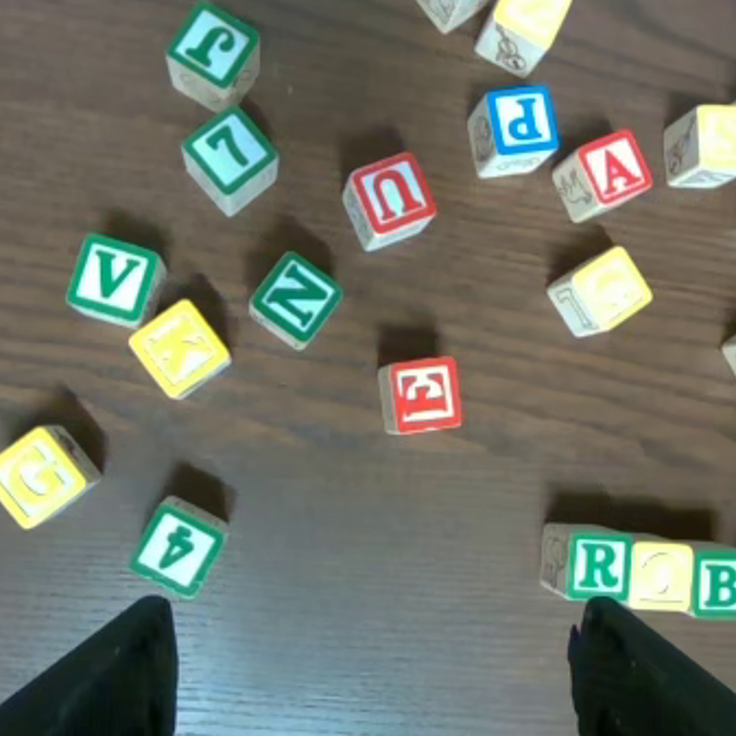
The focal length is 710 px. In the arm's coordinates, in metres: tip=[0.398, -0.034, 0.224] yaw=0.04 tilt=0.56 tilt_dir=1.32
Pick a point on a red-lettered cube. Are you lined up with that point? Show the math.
Red-lettered cube: pixel (420, 389)
Spot straight below the gripper: (276, 501)
Offset right in the picture ≈ 0.059 m
Offset up in the picture ≈ 0.051 m
Picture right, in the arm's axes = (cos(yaw), sin(yaw)) = (cos(0.04), sin(0.04)) = (0.999, 0.040)
Picture up, in the arm's axes = (-sin(yaw), cos(yaw)) = (-0.040, 0.999)
Move = offset right × picture right + offset up × picture up = 0.059 × (0.999, 0.040) + 0.051 × (-0.040, 0.999) = (0.057, 0.053) m
Goal = tip + move = (0.398, -0.034) + (0.057, 0.053) = (0.455, 0.019) m
Distance to move = √(0.057² + 0.053²) = 0.078 m
Lined up (within 0.02 m)? 0.078 ≥ 0.02, so no
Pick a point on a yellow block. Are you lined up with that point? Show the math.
Yellow block: pixel (662, 560)
Spot straight below the gripper: (276, 501)
Offset right in the picture ≈ 0.172 m
Offset up in the picture ≈ -0.024 m
Picture right, in the arm's axes = (cos(yaw), sin(yaw)) = (cos(0.04), sin(0.04)) = (0.999, 0.040)
Picture up, in the arm's axes = (-sin(yaw), cos(yaw)) = (-0.040, 0.999)
Move = offset right × picture right + offset up × picture up = 0.172 × (0.999, 0.040) + (-0.024) × (-0.040, 0.999) = (0.173, -0.017) m
Goal = tip + move = (0.398, -0.034) + (0.173, -0.017) = (0.571, -0.051) m
Distance to move = √(0.173² + (-0.017)²) = 0.174 m
Lined up (within 0.02 m)? 0.174 ≥ 0.02, so no
